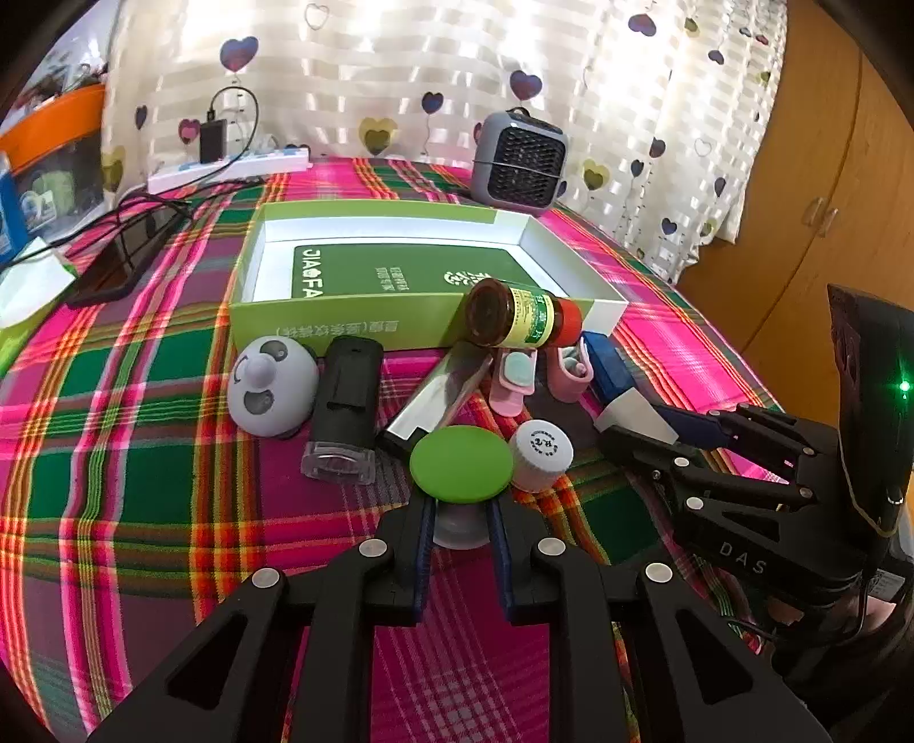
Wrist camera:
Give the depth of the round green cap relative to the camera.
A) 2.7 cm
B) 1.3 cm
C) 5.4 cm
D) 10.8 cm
D
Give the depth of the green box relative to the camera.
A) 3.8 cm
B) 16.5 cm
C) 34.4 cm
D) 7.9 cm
B
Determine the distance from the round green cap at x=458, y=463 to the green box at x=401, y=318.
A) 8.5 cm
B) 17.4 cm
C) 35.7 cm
A
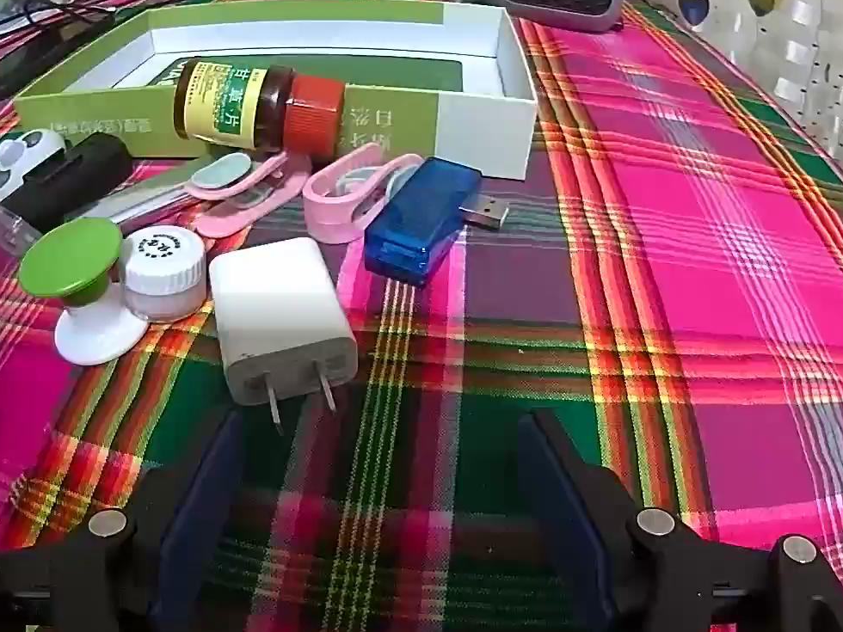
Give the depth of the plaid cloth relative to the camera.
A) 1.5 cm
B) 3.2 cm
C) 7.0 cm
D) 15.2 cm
D
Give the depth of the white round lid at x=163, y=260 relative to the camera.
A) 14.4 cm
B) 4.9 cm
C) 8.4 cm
A
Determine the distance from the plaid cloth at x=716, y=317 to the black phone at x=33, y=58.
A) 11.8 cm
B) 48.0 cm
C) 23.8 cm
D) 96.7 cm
B
